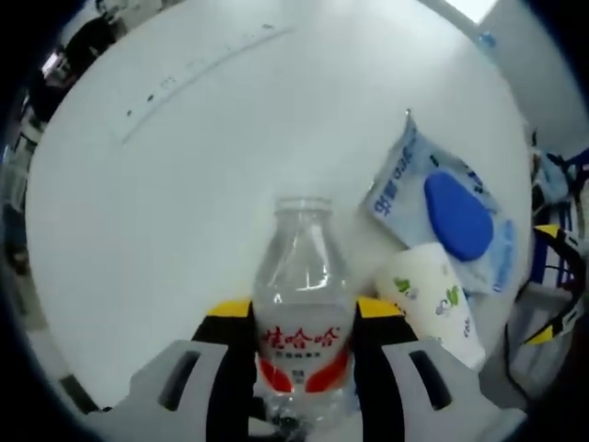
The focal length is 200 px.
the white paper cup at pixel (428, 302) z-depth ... 3.0 inches
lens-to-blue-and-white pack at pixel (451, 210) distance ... 5.5 inches
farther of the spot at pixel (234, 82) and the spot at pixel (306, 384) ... The spot at pixel (234, 82)
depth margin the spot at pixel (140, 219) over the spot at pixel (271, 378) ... 2.0 inches
